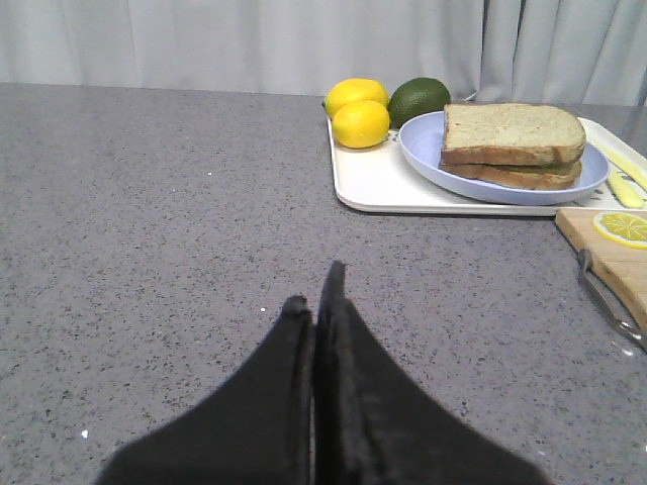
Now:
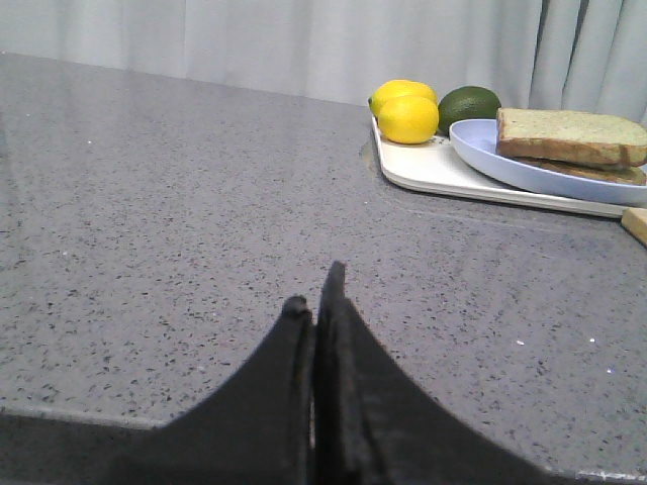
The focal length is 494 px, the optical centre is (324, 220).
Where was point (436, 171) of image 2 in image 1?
[387, 182]
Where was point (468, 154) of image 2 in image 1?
[416, 165]
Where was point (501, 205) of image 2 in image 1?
[446, 216]
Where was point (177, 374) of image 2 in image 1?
hidden
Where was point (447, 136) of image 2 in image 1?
[401, 130]
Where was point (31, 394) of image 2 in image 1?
out of view
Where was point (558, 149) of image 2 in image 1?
[497, 154]
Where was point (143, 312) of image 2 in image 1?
[128, 407]
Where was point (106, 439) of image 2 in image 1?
out of view
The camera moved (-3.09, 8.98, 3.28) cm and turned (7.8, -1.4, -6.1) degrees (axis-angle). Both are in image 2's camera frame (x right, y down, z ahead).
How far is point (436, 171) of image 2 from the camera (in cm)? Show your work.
Match in image 1: (387, 182)
Lens distortion: small
With the camera's turn undone = (387, 182) rotated by (-7.8, 1.4, 6.1) degrees = (399, 257)
Disparity in y = 257 − 171 = 86 px
Pixels from centre = 257 − 220 = 37 px
Depth = (focal length × move down − pixels from centre × move ahead) / disparity = (494 × 8.98 − 37 × 3.28) / 86 = (4436.12 − 121.36) / 86 = 4314.76 / 86 = 50.2 cm
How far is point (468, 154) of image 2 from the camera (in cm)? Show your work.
Match in image 1: (416, 165)
Lens distortion: small
With the camera's turn undone = (416, 165) rotated by (-7.8, 1.4, 6.1) degrees = (430, 243)
Disparity in y = 243 − 154 = 89 px
Pixels from centre = 243 − 220 = 23 px
Depth = (focal length × move down − pixels from centre × move ahead) / disparity = (494 × 8.98 − 23 × 3.28) / 89 = (4436.12 − 75.44) / 89 = 4360.68 / 89 = 49.0 cm
